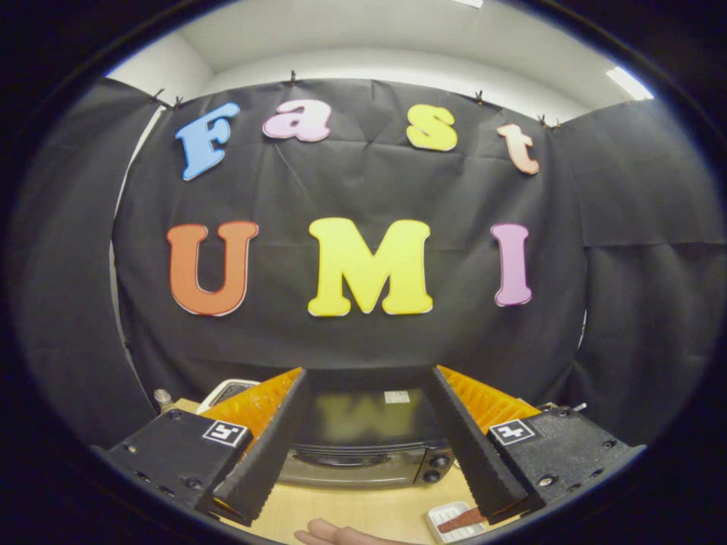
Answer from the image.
Camera distance of the surface at 488,153 (millimetres)?
=> About 724 millimetres.
distance the black toaster oven located at 365,440 and the surface at 472,302
(Unit: millimetres)
=> About 541 millimetres.
Quick one: depth of the black toaster oven located at 365,440 (millimetres)?
=> About 302 millimetres.
How far does the surface at 437,134 sit from the surface at 270,316 (millimetres)?
=> About 883 millimetres.
Please compute the straight-line distance between the surface at 372,337 and the surface at 273,110. (Unit: millimetres)
=> About 962 millimetres.
Along the viewing direction, how far away is the surface at 372,337 (millimetres)?
=> About 657 millimetres.
Report the depth value at the surface at 259,347. (Unit: millimetres)
=> About 618 millimetres.
